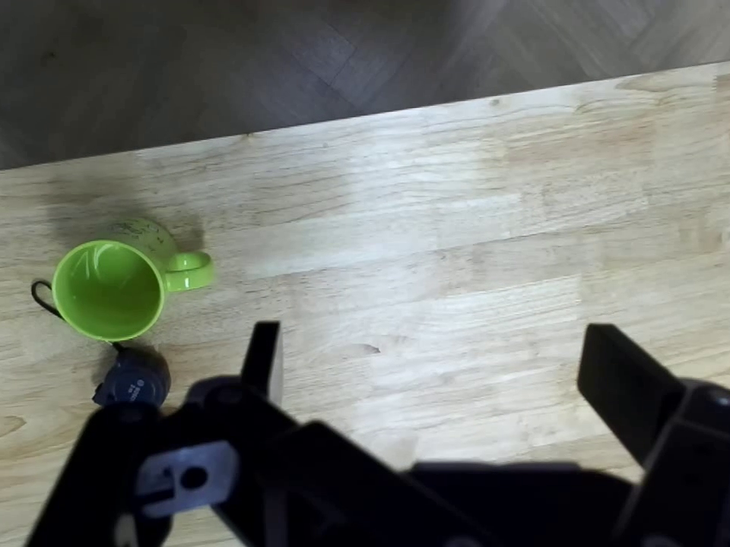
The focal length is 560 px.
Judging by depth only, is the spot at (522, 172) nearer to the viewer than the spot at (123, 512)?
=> No
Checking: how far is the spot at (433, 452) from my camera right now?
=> About 64.0 centimetres
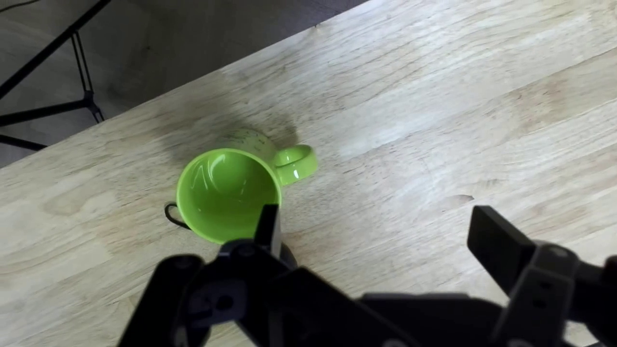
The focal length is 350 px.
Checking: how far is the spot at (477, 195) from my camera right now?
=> About 40.5 centimetres
